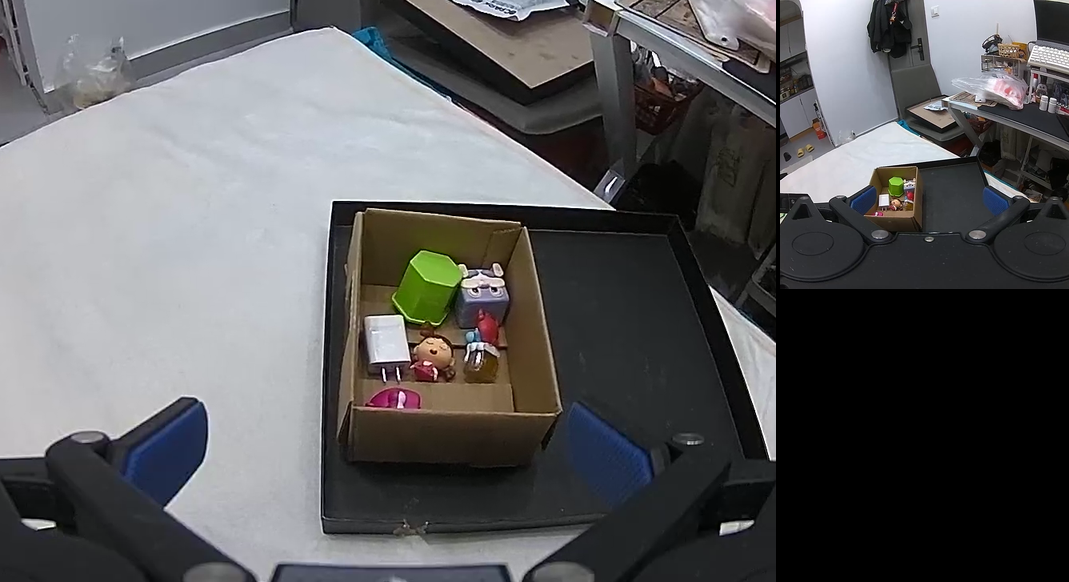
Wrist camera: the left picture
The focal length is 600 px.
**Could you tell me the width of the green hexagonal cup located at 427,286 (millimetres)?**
approx. 50 millimetres

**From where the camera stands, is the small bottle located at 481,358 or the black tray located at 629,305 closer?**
the small bottle

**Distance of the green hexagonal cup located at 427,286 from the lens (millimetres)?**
approx. 515 millimetres

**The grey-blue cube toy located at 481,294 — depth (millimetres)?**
approx. 528 millimetres

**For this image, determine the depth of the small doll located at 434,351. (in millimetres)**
approx. 504 millimetres

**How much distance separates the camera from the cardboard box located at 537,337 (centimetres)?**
approx. 46.2 centimetres

